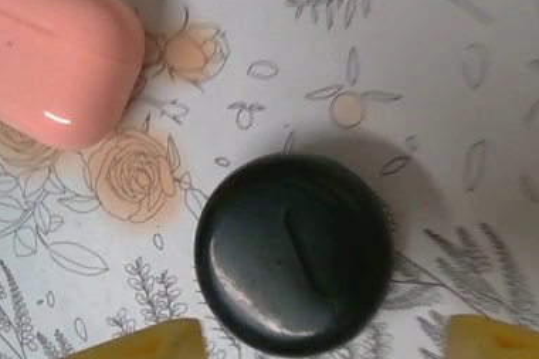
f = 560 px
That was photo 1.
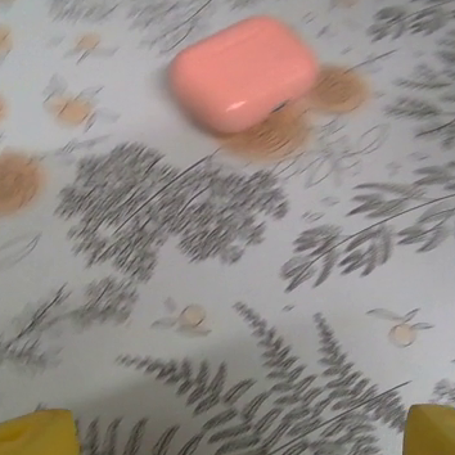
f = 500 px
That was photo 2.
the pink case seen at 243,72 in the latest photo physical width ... 6 cm
